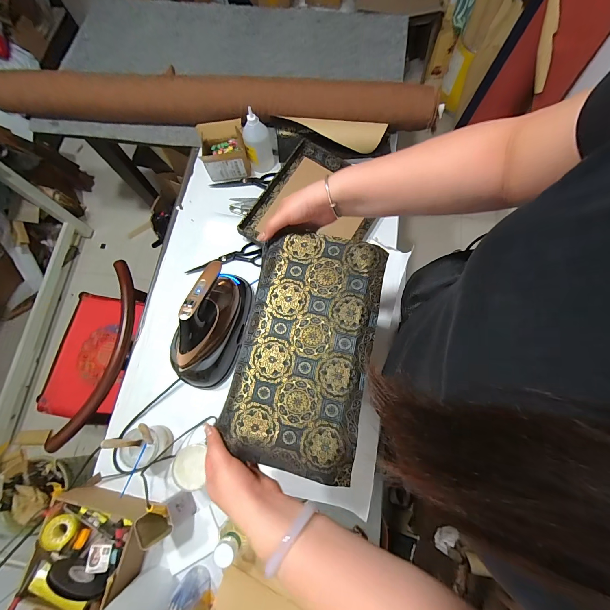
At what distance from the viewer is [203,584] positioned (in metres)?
0.641

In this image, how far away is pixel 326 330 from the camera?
1.456 ft

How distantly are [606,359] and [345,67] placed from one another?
52.29 inches

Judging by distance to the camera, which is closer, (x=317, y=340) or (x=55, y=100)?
(x=317, y=340)

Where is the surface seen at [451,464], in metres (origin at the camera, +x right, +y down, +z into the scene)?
(0.094, 0.102, 0.190)

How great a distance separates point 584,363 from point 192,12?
1634 mm

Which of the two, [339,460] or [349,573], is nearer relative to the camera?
[349,573]

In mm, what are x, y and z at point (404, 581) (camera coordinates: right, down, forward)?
(97, 269, 290)

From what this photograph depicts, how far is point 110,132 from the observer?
3.368ft

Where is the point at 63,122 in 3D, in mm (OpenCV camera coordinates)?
(-852, -644, 1049)

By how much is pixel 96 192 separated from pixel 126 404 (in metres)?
1.647

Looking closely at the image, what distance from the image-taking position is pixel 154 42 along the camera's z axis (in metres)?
1.164

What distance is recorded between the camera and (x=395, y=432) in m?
0.239

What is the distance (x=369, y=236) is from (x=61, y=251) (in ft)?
5.793

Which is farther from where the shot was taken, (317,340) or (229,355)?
(229,355)

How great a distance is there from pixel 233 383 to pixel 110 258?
1625 mm

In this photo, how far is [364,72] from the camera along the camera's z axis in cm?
110.7

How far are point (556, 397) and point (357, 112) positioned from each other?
3.216 ft

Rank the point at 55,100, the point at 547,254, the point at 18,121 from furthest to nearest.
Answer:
the point at 18,121 > the point at 55,100 > the point at 547,254

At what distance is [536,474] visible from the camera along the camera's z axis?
0.151 m

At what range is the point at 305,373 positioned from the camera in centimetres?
42.6

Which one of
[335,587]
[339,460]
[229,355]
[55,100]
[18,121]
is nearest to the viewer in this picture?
[335,587]

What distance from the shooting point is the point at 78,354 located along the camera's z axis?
109.6 centimetres
